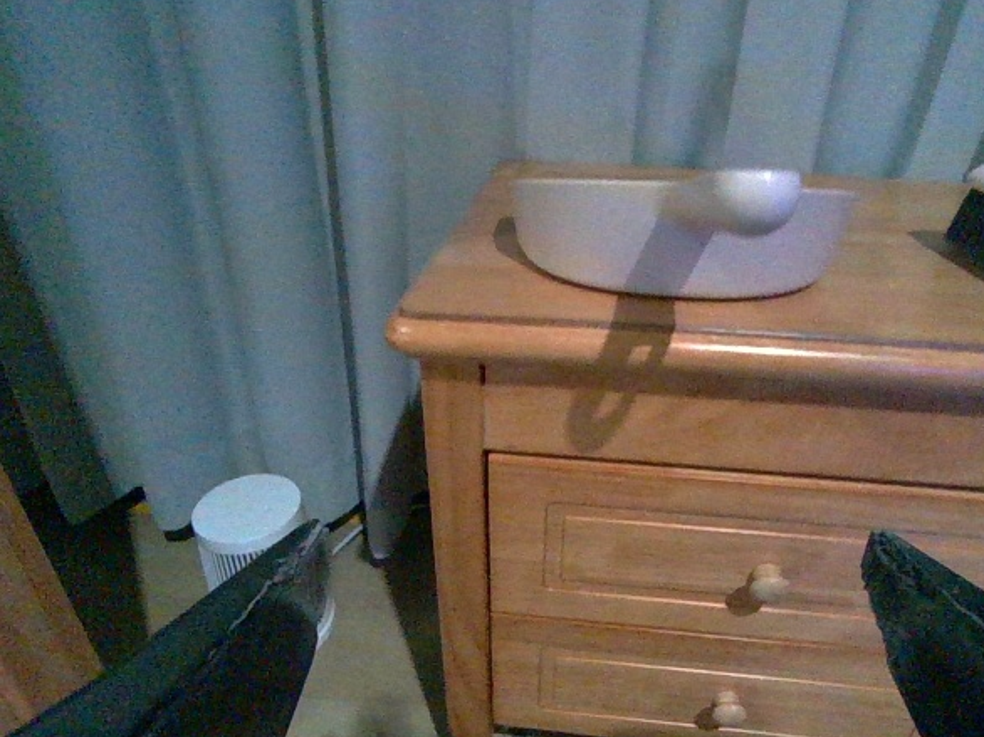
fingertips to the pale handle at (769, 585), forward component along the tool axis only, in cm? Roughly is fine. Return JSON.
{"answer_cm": 24}
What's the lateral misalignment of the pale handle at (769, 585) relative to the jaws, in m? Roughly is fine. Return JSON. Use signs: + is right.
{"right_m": 0.14}
